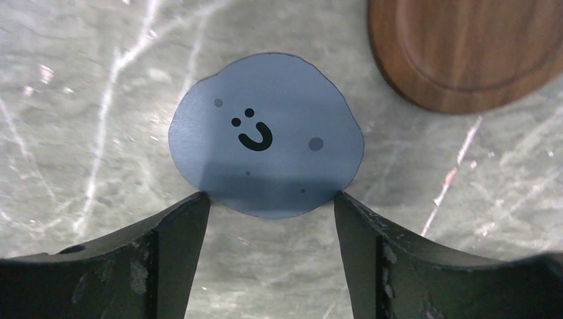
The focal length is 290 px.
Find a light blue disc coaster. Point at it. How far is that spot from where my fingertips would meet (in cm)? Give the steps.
Where the fingertips would meet: at (268, 195), depth ≈ 14.9 cm
Light blue disc coaster: at (266, 139), depth ≈ 13.3 cm
Forward = object depth − fingertip depth = 13.3 − 14.9 = -1.6 cm
Right of the fingertips ≈ 0.0 cm
Down from the fingertips ≈ -2.8 cm
Distance = √(forward² + right² + down²) = √((-1.6)² + 0.0² + (-2.8)²) = 3.2 cm
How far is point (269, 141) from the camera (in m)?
0.134
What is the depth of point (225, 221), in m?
0.160
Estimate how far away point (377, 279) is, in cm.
8.2
